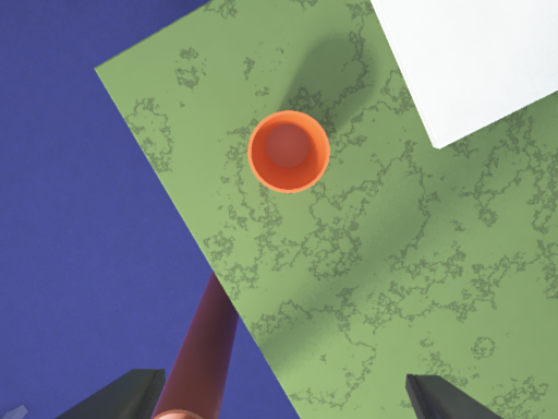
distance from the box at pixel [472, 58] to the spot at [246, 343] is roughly 1.336 m
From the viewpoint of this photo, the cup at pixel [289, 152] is 0.486 m away.
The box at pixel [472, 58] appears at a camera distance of 0.446 m.
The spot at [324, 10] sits 0.455 m from the camera.
